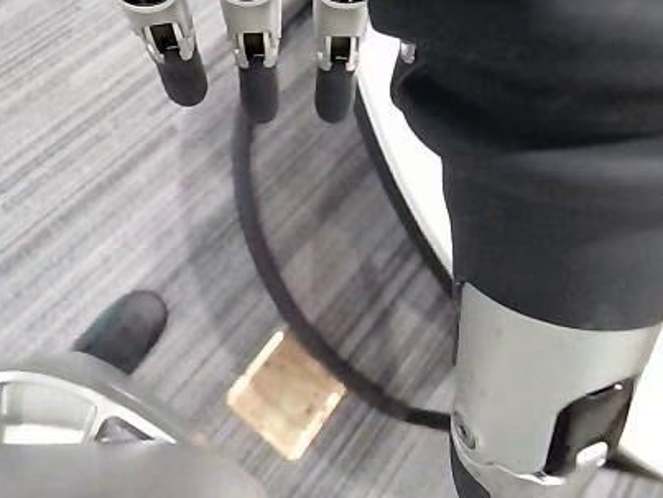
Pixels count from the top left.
The depth of the spot at pixel (73, 135) is 0.576 metres.
The depth of the spot at pixel (190, 388) is 0.562 metres.
The depth of the spot at pixel (471, 224) is 0.086 metres.
The depth of the spot at pixel (318, 234) is 0.655 metres.
The depth of the spot at pixel (308, 487) is 0.586 metres.
The depth of the spot at pixel (576, 296) is 0.084 metres.
Measured point to point, the spot at pixel (190, 388) and the spot at pixel (318, 234) are 0.246 metres apart.
